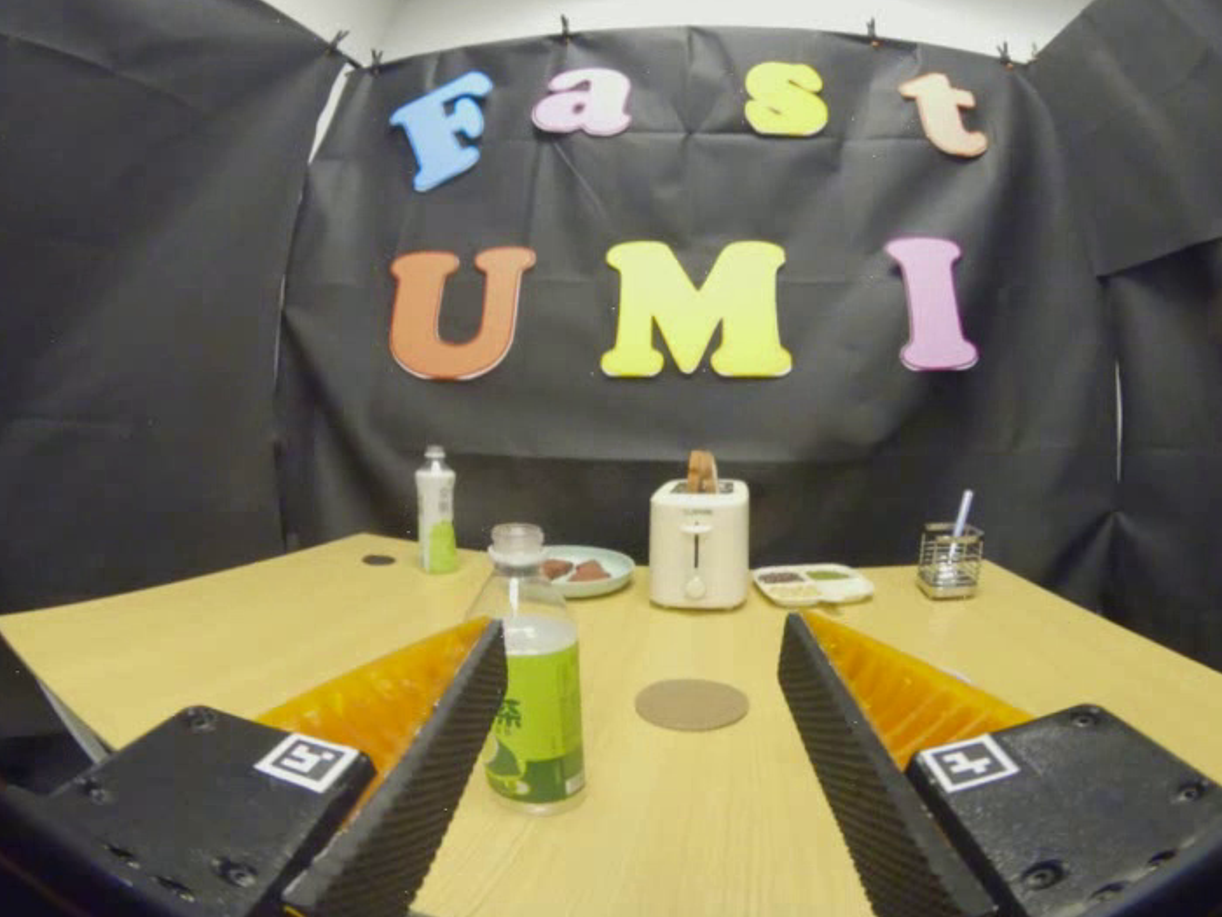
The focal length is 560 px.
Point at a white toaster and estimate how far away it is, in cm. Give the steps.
Position in the image: (695, 554)
Edge pixels: (650, 544), (748, 544)
Size in the image = 748 - 650 = 98 px
Actual size ≈ 12.0 cm
Depth = focal length · actual size / size in the image = 560 · 12.0 / 98 = 68.6 cm
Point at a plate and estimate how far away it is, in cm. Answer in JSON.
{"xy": [610, 558], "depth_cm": 85.0}
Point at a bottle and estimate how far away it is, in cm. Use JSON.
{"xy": [531, 755], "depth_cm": 23.8}
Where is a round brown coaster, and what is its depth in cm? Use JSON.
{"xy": [686, 703], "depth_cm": 40.5}
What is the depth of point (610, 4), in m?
1.271
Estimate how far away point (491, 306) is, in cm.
107.0
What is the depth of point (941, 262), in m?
0.956
